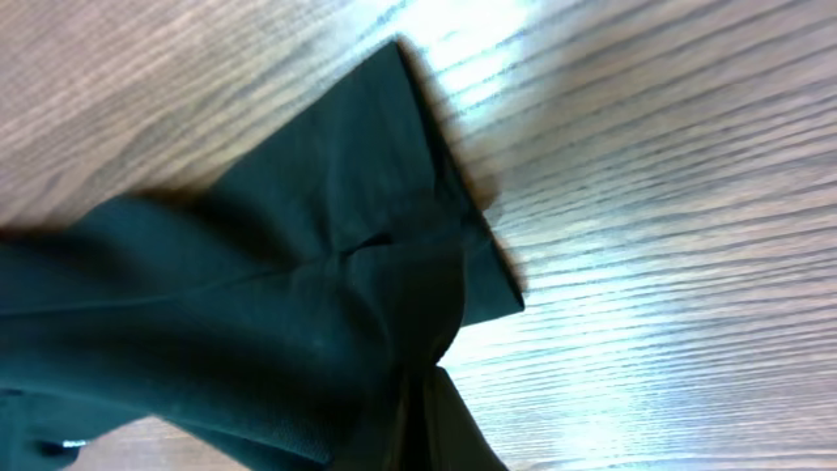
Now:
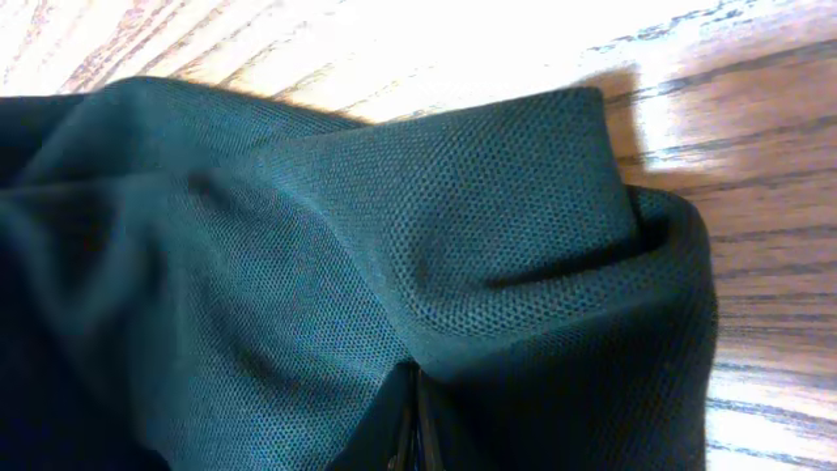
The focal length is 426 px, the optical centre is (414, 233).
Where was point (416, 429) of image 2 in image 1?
on the gripper
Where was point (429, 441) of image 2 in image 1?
on the gripper
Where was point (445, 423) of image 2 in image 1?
on the gripper
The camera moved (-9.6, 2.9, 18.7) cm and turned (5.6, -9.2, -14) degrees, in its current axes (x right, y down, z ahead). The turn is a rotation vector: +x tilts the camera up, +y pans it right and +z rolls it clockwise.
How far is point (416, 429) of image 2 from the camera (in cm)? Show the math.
Same point in image 1: it moves with the camera, so can't triangulate
Estimated depth ~ 7.3 cm
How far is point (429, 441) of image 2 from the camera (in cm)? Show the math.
Same point in image 1: it moves with the camera, so can't triangulate
Estimated depth ~ 6.0 cm
